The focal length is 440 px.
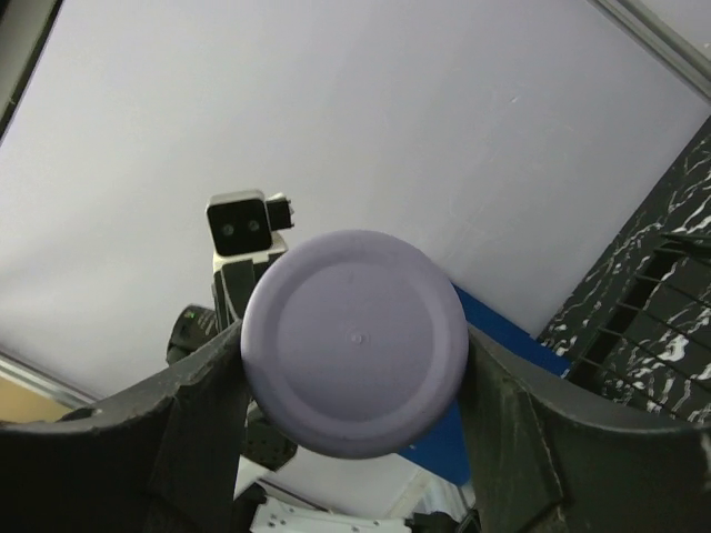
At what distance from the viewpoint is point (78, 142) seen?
68.0 cm

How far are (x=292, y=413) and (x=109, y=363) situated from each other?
2.643ft

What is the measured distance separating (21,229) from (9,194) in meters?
0.057

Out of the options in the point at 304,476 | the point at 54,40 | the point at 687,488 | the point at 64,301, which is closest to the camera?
the point at 687,488

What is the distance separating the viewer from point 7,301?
743 millimetres

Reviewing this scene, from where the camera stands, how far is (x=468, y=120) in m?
0.694

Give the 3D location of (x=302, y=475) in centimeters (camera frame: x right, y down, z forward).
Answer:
(-11.1, 39.9, 84.4)

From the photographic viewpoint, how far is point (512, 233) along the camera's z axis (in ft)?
2.441

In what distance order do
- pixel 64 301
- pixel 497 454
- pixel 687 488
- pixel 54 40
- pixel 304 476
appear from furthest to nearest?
pixel 304 476, pixel 64 301, pixel 54 40, pixel 497 454, pixel 687 488

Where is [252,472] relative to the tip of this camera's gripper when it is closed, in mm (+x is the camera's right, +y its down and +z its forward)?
(-102, 176, 270)

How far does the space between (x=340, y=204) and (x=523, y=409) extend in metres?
0.656

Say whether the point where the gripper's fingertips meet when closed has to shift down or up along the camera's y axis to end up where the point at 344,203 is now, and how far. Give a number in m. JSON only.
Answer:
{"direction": "up", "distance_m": 0.131}

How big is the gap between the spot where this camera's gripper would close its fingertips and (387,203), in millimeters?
590

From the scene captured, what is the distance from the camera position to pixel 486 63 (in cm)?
67.3

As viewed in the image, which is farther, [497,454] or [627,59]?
[627,59]

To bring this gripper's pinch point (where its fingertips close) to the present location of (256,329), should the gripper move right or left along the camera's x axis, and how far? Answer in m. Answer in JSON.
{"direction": "left", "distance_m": 0.026}

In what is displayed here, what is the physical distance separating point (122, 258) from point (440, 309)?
0.744 m

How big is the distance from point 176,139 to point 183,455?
0.700 m

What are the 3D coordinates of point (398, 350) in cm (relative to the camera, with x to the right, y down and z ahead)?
(1.0, 2.1, 11.5)

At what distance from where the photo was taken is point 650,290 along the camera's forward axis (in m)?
0.296

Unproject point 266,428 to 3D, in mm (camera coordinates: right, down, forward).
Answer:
(-80, 134, 371)

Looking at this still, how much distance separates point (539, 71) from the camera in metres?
0.679

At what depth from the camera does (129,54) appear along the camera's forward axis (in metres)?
0.650

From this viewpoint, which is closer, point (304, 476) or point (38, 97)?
point (38, 97)

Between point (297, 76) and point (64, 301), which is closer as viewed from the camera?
point (297, 76)

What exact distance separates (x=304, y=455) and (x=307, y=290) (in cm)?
80.1

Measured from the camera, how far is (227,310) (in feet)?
0.887
